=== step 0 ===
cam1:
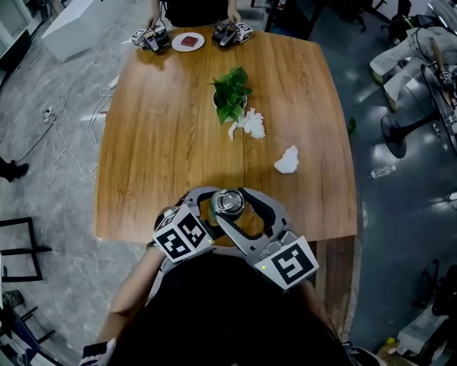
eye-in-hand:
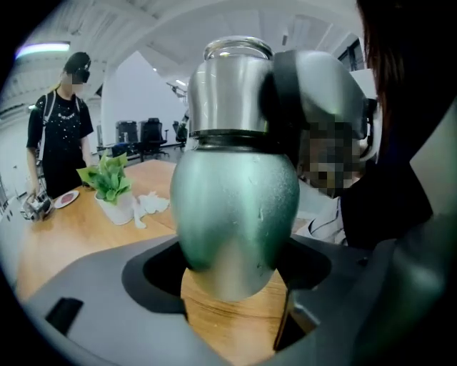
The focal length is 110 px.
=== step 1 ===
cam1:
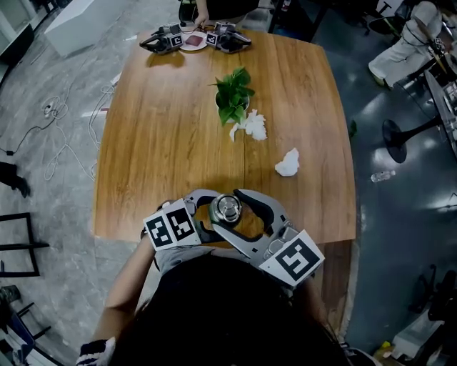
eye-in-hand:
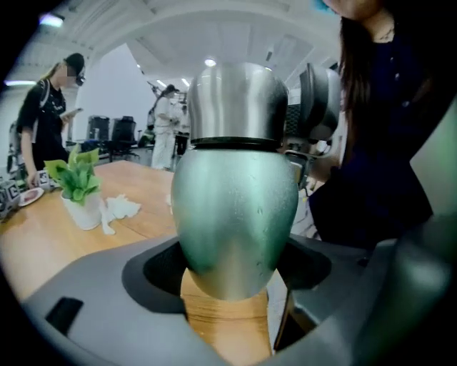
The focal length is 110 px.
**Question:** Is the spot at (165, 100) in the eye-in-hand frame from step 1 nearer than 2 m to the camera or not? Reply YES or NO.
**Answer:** YES.

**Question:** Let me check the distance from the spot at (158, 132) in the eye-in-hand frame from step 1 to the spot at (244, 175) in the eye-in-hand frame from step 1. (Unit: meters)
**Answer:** About 2.034 m.

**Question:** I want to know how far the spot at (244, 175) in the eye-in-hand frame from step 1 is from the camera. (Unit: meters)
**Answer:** About 0.044 m.

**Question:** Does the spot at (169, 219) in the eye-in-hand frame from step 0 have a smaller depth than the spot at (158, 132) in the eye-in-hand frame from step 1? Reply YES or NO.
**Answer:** YES.

